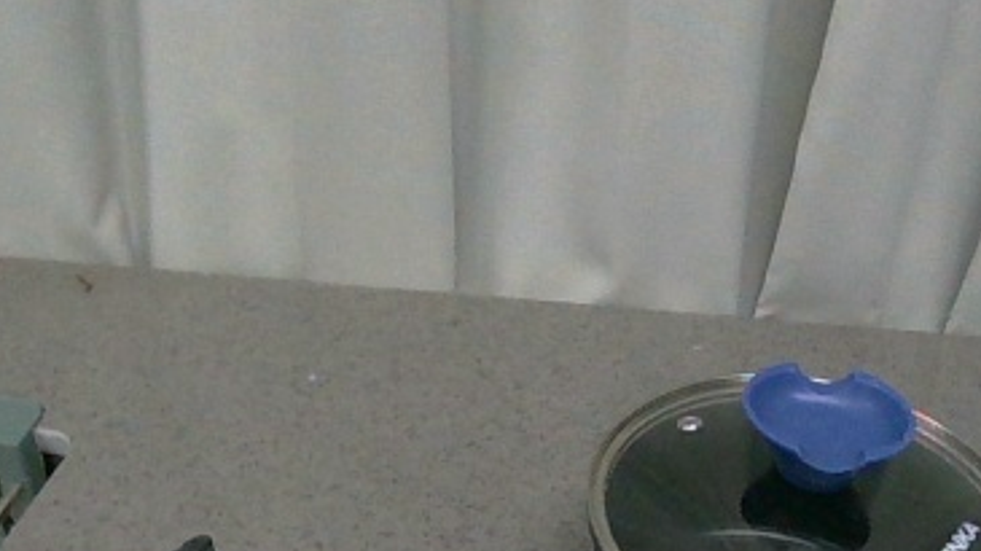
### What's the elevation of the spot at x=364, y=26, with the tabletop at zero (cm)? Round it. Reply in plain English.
It's 18 cm up.

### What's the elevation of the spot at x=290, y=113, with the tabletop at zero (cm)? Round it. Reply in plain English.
It's 12 cm up.

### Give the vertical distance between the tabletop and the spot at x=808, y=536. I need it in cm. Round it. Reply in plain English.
It's 8 cm up.

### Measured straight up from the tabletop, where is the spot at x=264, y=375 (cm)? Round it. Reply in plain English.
Its height is 0 cm.

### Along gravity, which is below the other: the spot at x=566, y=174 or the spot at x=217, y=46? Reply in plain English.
The spot at x=566, y=174 is lower.

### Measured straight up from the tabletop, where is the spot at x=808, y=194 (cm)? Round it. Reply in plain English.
Its height is 10 cm.

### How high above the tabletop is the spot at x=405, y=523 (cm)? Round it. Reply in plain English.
Its height is 0 cm.

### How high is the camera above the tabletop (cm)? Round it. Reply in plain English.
It's 35 cm up.

